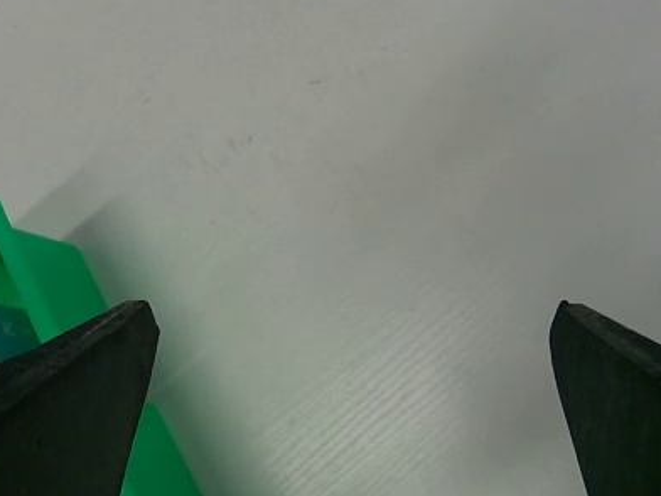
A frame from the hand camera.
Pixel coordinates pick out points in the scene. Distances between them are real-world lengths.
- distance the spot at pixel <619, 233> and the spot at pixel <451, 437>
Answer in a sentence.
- Between the spot at pixel <619, 233> and the spot at pixel <451, 437>, the distance is 14.0 centimetres.
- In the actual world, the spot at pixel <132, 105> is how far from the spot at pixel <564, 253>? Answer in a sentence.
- The spot at pixel <132, 105> and the spot at pixel <564, 253> sit about 29.9 centimetres from each other.
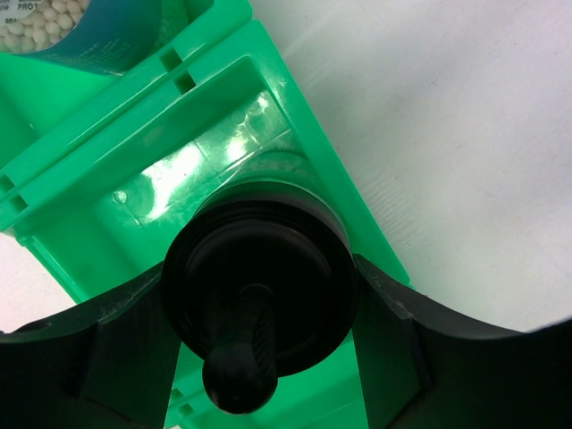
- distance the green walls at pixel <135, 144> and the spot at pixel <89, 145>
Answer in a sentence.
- Between the green walls at pixel <135, 144> and the spot at pixel <89, 145>, the distance is 1.7 centimetres.
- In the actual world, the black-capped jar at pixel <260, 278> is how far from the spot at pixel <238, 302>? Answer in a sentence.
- The black-capped jar at pixel <260, 278> and the spot at pixel <238, 302> sit about 1.0 centimetres from each other.
